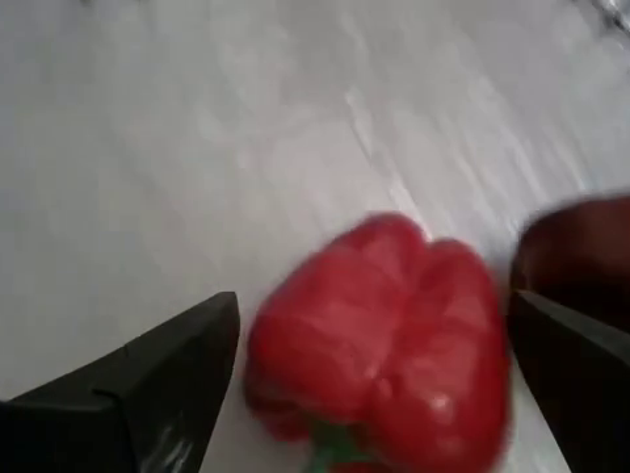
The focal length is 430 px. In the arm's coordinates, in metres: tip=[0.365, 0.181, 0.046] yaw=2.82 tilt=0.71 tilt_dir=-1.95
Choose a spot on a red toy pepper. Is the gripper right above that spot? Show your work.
Red toy pepper: pixel (377, 348)
Where the gripper would land: (374, 311)
Offset right in the picture ~ 0.000 m
Offset up in the picture ~ -0.009 m
Picture right, in the arm's axes = (cos(yaw), sin(yaw)) = (cos(2.82), sin(2.82)) = (-0.949, 0.316)
Picture up, in the arm's axes = (-sin(yaw), cos(yaw)) = (-0.316, -0.949)
Move = offset right * picture right + offset up * picture up = 0.000 * (-0.949, 0.316) + (-0.009) * (-0.316, -0.949) = (0.003, 0.009) m
Target = tip + move = (0.365, 0.181) + (0.003, 0.009) = (0.368, 0.190) m
Length of the move = sqrt(0.003**2 + 0.009**2) = 0.009 m
Lined up (within 0.02 m)? 0.009 < 0.02, so yes
